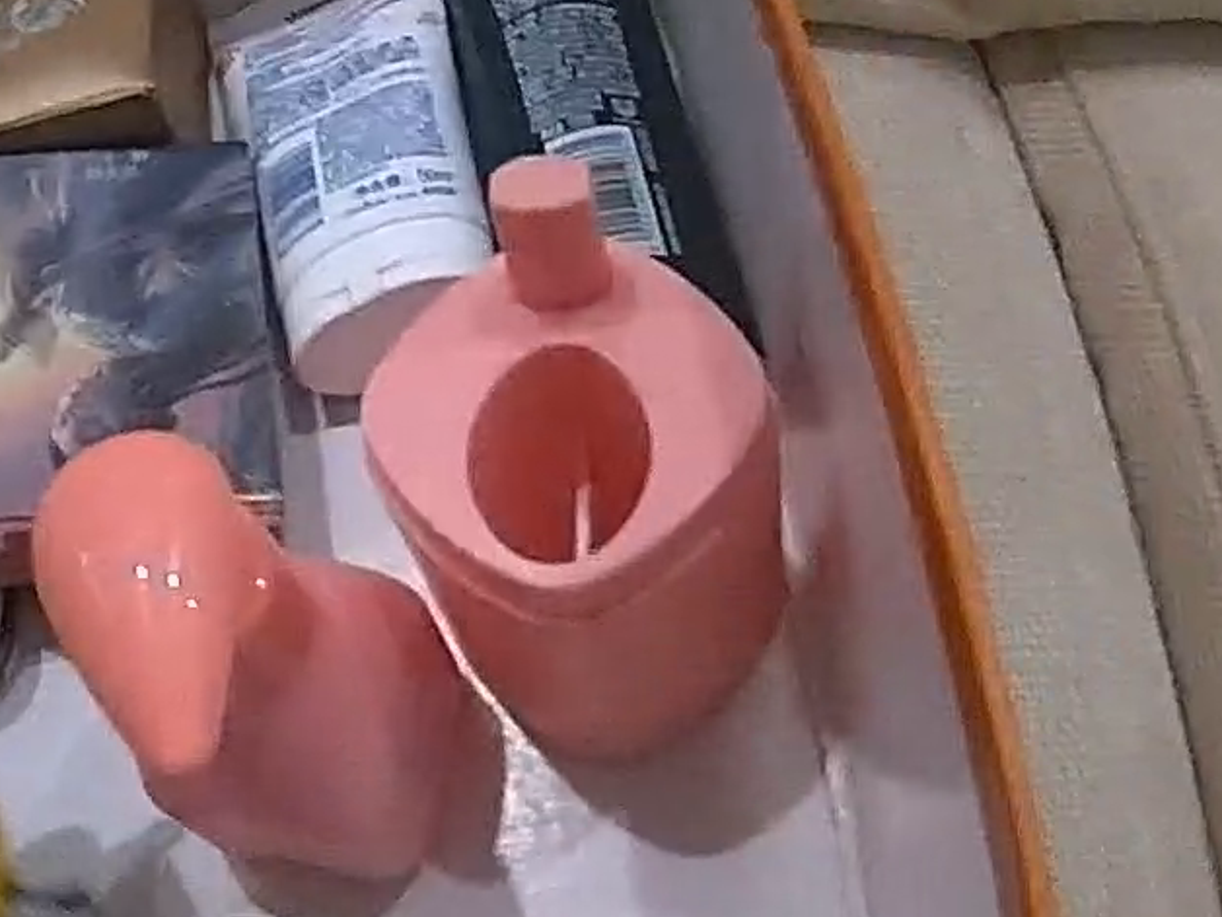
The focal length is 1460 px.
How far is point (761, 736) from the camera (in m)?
0.223
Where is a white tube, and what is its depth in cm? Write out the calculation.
Pixel: (353, 178)
Opposite edges: (259, 205), (471, 157)
Apparent span = √((471 - 259)² + (205 - 157)²) = 217 px
Real span ≈ 4.0 cm
Depth = focal length · real span / apparent span = 1460 · 4.0 / 217 = 26.9 cm
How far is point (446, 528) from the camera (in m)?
0.176
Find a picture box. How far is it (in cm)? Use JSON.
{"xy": [121, 316], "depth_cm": 24.6}
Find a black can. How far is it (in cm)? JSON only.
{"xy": [569, 63], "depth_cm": 24.6}
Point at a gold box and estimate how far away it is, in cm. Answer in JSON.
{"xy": [41, 51], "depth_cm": 25.7}
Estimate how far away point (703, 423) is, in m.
0.172
